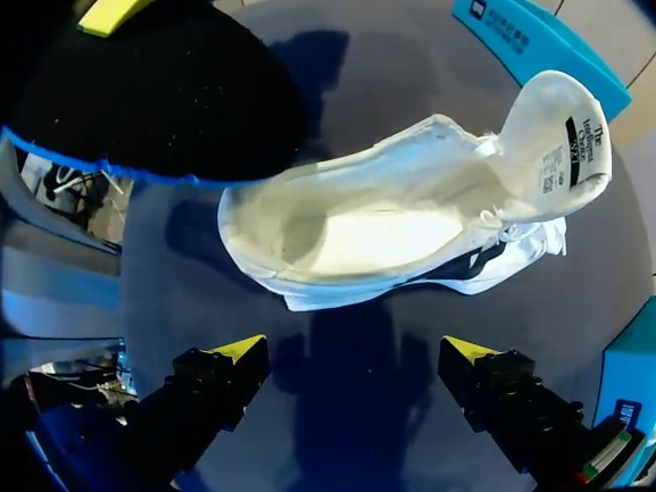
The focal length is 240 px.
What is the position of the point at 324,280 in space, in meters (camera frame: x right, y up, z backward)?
(-0.002, -0.017, -0.117)

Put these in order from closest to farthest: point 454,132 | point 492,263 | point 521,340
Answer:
point 454,132, point 492,263, point 521,340

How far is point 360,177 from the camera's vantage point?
14.5 cm

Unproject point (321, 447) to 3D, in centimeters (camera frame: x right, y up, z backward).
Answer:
(-1.3, -18.9, -16.7)

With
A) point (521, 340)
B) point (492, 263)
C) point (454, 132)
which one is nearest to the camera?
point (454, 132)

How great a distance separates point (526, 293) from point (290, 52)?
46.5 centimetres

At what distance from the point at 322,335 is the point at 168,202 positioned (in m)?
0.238

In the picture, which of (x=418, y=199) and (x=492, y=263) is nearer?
(x=492, y=263)

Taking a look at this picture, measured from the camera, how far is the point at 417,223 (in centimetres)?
18.7

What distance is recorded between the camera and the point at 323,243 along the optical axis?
0.622 ft

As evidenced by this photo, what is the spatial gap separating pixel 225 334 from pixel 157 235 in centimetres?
15.0

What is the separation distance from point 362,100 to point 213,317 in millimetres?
288

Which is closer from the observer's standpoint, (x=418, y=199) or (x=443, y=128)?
(x=443, y=128)

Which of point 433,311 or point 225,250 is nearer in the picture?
point 433,311

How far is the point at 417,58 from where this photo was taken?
0.868 ft

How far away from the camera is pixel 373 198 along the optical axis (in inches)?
6.88

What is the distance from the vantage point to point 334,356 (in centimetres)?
18.8

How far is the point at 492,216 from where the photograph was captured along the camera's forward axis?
104 mm

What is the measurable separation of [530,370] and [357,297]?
0.455ft

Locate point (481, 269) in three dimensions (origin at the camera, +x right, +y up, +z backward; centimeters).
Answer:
(11.1, -1.7, -14.8)

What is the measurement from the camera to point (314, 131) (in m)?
0.242

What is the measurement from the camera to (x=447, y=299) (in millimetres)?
187

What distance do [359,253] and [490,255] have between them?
0.326ft
